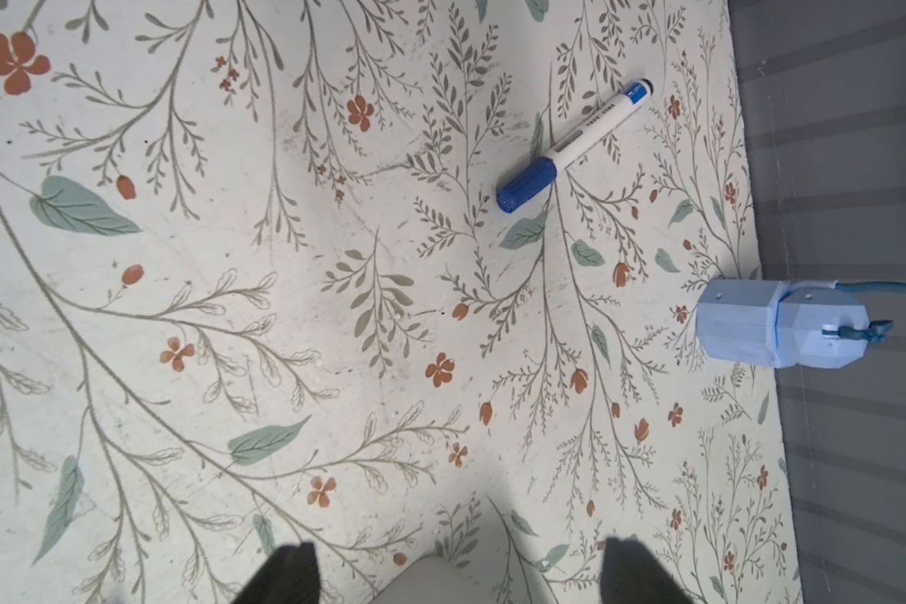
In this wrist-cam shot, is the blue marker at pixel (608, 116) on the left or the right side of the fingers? right
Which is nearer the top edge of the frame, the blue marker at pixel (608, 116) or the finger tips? the blue marker at pixel (608, 116)
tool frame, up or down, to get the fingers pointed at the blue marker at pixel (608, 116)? up
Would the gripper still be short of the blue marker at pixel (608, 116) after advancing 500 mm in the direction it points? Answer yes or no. no
